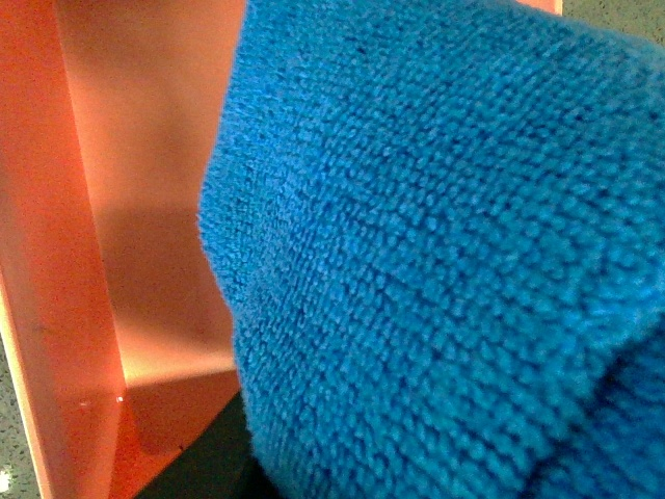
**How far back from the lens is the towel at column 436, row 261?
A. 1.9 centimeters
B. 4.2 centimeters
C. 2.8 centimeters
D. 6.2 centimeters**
D.

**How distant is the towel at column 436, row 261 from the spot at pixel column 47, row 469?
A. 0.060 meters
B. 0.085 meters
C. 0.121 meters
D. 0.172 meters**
D.

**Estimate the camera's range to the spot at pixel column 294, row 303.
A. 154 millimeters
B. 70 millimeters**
B.

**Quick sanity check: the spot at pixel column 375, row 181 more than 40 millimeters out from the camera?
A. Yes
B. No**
A.

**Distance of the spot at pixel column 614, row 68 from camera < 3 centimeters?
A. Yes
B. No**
B.

